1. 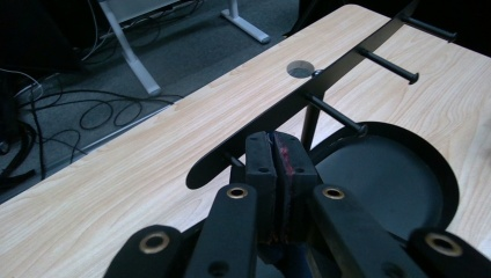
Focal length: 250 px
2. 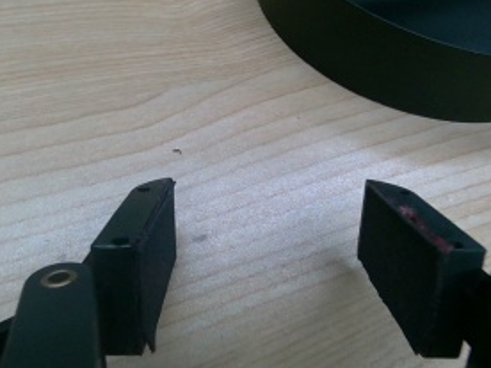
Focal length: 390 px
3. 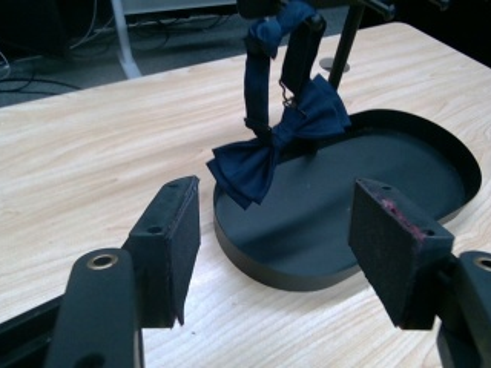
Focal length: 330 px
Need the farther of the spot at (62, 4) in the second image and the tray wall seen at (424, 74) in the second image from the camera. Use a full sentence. Of the spot at (62, 4) in the second image and the tray wall seen at (424, 74) in the second image, the more distant from the viewpoint is the spot at (62, 4) in the second image.
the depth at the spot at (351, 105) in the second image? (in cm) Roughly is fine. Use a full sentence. The distance from the camera to the spot at (351, 105) in the second image is 14 centimeters.
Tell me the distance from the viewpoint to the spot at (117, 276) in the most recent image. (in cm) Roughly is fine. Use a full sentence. The distance between the lens and the spot at (117, 276) in the most recent image is 6 centimeters.
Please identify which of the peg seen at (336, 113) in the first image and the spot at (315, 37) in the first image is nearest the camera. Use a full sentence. Of the spot at (315, 37) in the first image and the peg seen at (336, 113) in the first image, the one nearer the lens is the peg seen at (336, 113) in the first image.
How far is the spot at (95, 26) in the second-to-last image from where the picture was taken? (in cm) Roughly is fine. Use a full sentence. The depth at the spot at (95, 26) in the second-to-last image is 15 centimeters.
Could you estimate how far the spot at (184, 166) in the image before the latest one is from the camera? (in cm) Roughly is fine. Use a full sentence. The depth of the spot at (184, 166) in the image before the latest one is 12 centimeters.
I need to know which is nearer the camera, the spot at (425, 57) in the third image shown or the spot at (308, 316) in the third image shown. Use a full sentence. Looking at the spot at (425, 57) in the third image shown and the spot at (308, 316) in the third image shown, what sits nearer the lens is the spot at (308, 316) in the third image shown.
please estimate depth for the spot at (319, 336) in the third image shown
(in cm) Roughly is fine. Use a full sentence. The depth at the spot at (319, 336) in the third image shown is 26 centimeters.
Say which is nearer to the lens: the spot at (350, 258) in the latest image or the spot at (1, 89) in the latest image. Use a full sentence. Looking at the spot at (350, 258) in the latest image and the spot at (1, 89) in the latest image, the camera sits closer to the spot at (350, 258) in the latest image.
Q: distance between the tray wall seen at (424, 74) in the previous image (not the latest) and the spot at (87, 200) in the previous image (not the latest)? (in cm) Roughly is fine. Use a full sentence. Measured in 3D, the distance from the tray wall seen at (424, 74) in the previous image (not the latest) to the spot at (87, 200) in the previous image (not the latest) is 11 centimeters.
